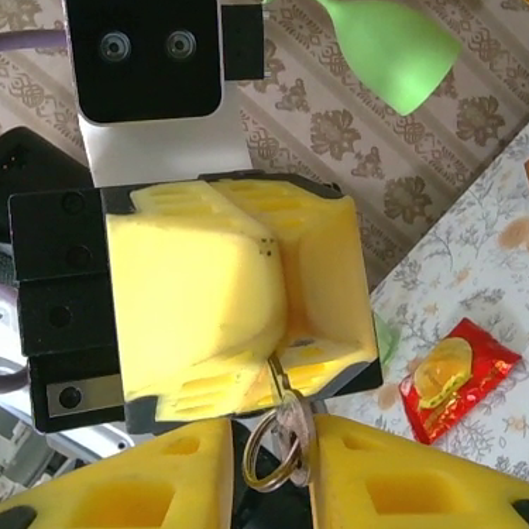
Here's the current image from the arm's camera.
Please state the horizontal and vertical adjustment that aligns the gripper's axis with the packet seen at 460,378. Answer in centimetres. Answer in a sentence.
Aligning the claw with the packet seen at 460,378 in the end effector's frame takes 16.0 cm to the right and 22.3 cm down.
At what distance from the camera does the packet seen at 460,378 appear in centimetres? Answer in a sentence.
The range from the camera to the packet seen at 460,378 is 44.4 cm.
